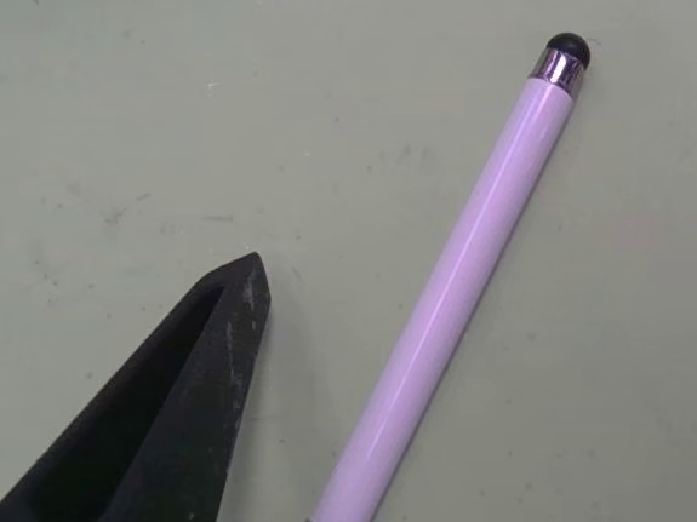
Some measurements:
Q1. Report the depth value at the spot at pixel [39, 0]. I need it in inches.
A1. 6.0 inches

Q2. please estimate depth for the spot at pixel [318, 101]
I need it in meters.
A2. 0.142 meters

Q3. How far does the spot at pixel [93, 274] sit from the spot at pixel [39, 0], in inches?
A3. 2.0 inches

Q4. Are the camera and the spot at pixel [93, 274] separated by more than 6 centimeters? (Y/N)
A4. Y

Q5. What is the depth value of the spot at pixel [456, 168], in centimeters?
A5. 13.6 centimeters

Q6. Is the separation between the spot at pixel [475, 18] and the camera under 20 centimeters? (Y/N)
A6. Y

